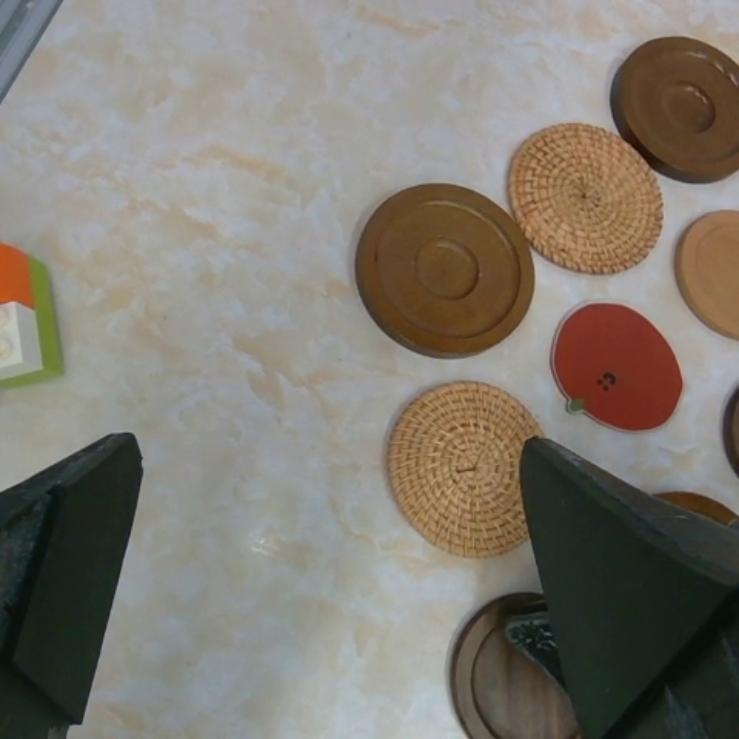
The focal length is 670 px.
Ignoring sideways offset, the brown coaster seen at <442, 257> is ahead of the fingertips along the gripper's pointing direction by 231 mm.
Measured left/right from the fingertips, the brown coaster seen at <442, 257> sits 71 mm to the right.
